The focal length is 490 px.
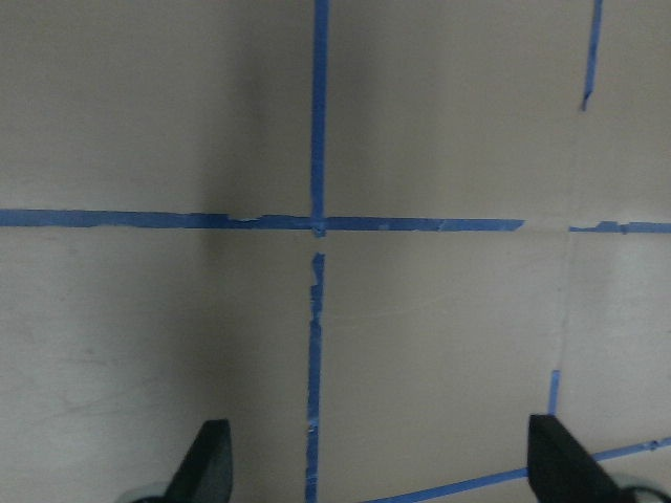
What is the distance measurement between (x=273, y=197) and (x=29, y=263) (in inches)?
6.09

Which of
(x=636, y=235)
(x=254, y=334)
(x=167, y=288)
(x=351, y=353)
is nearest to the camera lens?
(x=167, y=288)

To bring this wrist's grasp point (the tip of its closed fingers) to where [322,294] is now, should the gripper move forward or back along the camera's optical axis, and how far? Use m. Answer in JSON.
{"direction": "forward", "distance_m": 0.203}

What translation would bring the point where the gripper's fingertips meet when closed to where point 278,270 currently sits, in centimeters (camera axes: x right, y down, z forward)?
(-5.6, -4.5, 18.8)

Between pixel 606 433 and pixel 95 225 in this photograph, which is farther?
pixel 606 433

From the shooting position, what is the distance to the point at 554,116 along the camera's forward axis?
410mm

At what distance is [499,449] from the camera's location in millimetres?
454

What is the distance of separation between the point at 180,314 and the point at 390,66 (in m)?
0.229

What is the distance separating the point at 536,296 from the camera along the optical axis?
437 mm

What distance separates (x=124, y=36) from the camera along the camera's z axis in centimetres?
28.9

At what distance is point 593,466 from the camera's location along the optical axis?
4.49 inches

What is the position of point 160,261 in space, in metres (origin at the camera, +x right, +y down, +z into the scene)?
(-0.116, 0.005, 0.319)

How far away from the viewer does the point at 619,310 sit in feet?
1.569

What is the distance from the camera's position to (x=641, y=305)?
19.22 inches

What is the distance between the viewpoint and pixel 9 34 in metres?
0.269

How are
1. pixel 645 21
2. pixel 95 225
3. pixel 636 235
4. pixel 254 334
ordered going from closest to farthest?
1. pixel 95 225
2. pixel 254 334
3. pixel 645 21
4. pixel 636 235

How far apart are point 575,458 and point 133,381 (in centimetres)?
28.8

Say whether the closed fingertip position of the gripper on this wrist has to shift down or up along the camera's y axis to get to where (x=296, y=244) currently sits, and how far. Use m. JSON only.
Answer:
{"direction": "up", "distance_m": 0.064}

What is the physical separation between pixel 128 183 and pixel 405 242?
0.663 feet

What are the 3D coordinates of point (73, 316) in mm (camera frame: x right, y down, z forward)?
(-167, 40, 307)

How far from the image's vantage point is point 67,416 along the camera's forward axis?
316mm

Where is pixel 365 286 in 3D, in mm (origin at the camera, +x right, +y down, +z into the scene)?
(21, 26, 375)

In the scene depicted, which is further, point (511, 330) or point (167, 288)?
point (511, 330)

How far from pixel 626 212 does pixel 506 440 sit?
0.243 meters

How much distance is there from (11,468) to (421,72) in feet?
1.274

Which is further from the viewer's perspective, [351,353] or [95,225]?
[351,353]

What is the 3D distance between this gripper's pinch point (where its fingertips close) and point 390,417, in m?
0.258
